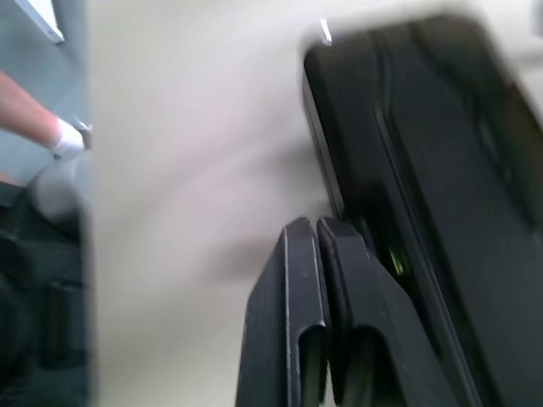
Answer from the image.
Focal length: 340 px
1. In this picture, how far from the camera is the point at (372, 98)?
It's about 12.6 cm away.
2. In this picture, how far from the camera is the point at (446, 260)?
It's about 10.2 cm away.
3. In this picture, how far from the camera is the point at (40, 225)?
It's about 27.6 cm away.
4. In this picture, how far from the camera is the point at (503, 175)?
It's about 11.1 cm away.
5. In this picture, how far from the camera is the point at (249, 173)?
It's about 15.8 cm away.
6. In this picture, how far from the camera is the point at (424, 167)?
It's about 11.4 cm away.
